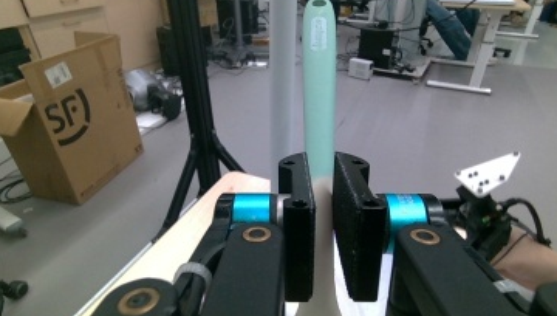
Checking the spot at pixel <508, 98> against the cardboard box @ <67, 126>, the one with less depth is the cardboard box @ <67, 126>.
Of the two, the grey pole @ <282, 65> and the spot at pixel <429, 96>, the farther is the spot at pixel <429, 96>.
From the lens, the spot at pixel <369, 24> is about 3.25 m away.
The distance between the lens and the spot at pixel <387, 13> is 3.19 m.
Measured from the camera, the spot at pixel <5, 8> is 2.10 m away.
